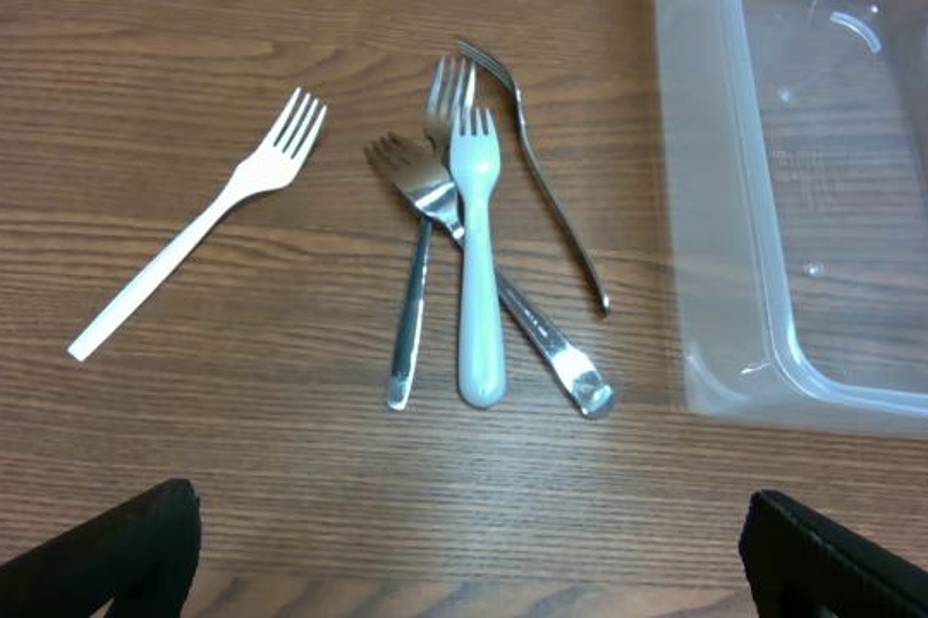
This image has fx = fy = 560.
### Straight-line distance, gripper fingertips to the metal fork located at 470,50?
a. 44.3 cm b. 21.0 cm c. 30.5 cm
c

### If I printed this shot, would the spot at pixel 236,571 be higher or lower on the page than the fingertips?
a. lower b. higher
a

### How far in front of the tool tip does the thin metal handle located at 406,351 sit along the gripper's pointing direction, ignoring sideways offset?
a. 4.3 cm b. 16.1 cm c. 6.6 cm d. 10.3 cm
b

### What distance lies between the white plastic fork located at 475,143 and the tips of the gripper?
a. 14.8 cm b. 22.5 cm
b

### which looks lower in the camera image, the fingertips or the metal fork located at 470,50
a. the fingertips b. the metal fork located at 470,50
a

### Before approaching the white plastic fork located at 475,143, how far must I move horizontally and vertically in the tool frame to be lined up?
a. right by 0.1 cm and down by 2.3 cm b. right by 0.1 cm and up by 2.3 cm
b

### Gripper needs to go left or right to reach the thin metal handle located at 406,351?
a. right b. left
b

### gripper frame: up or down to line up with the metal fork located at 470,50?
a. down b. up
b

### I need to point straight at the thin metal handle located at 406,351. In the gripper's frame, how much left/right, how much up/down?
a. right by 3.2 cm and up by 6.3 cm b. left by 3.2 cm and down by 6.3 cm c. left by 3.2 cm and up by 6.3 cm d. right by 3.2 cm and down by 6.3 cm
b

